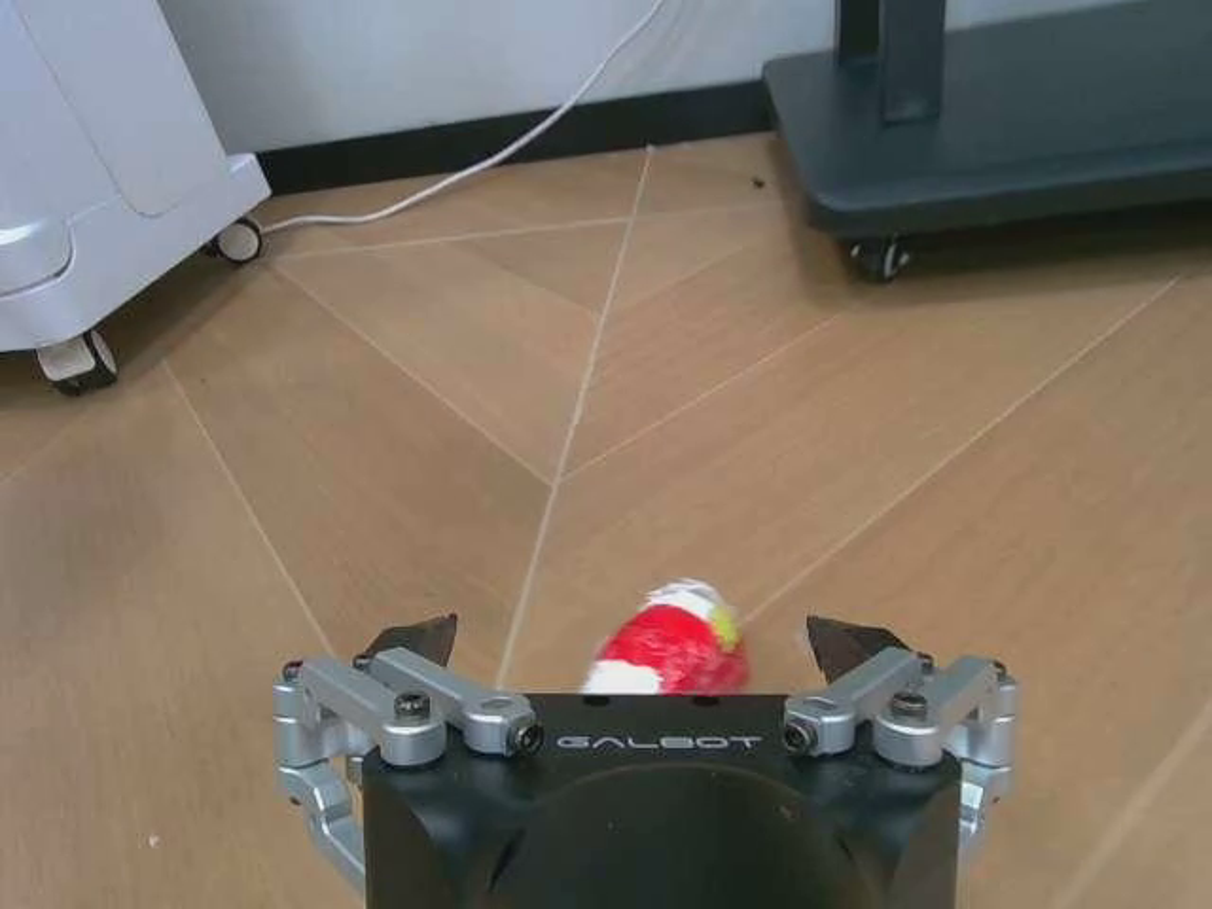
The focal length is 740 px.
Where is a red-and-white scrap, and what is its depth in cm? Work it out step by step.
Position in the image: (669, 650)
Endpoints: (608, 637), (741, 637)
Size in the image = 741 − 608 = 133 px
True size ≈ 4.7 cm
Depth = focal length × true size ÷ size in the image = 740 × 4.7 ÷ 133 = 26.2 cm
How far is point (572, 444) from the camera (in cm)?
44.3
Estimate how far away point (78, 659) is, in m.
0.365
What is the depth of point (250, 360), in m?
0.608
